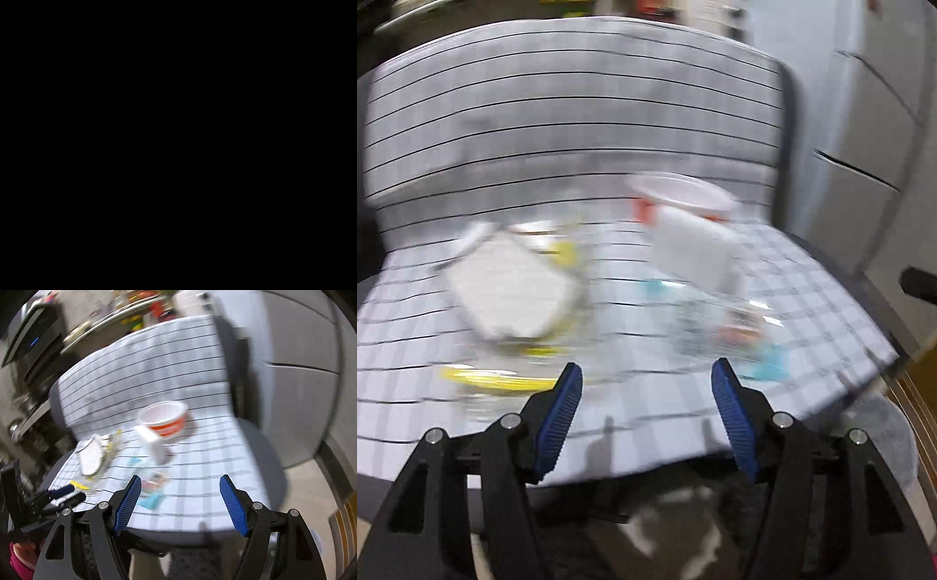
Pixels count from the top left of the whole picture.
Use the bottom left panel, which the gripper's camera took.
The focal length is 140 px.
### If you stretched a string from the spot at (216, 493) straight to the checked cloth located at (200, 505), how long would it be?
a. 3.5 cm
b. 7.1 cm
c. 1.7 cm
a

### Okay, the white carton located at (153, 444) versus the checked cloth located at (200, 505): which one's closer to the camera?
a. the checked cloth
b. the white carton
a

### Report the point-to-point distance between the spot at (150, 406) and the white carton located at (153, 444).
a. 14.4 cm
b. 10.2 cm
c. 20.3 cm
c

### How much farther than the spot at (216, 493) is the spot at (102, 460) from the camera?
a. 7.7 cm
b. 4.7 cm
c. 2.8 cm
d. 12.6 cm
d

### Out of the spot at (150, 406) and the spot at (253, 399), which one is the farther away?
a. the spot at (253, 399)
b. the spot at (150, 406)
a

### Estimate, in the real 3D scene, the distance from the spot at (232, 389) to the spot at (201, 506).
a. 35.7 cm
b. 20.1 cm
a

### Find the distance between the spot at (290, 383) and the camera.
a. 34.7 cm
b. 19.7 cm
a

